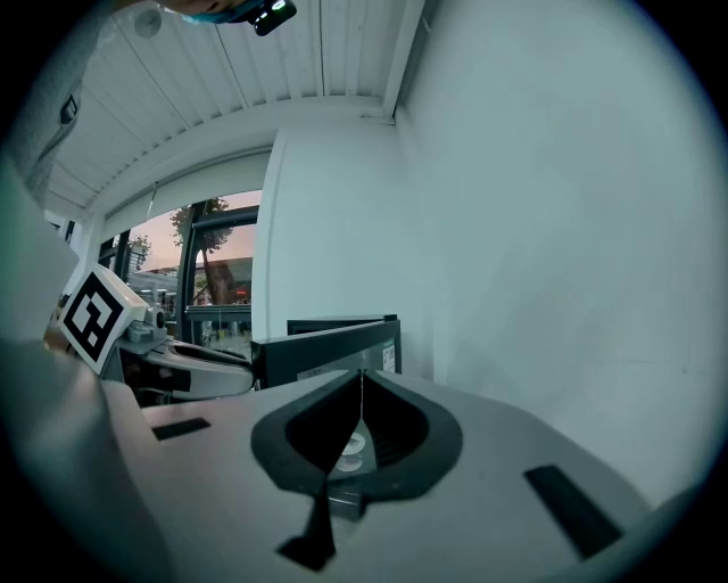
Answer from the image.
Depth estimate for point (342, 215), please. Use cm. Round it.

100 centimetres

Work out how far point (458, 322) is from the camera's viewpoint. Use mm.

707 millimetres

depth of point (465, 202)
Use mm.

619 millimetres

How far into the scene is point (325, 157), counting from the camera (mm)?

1053 millimetres

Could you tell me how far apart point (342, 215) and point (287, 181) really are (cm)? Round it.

50 centimetres

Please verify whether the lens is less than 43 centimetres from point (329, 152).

Nope

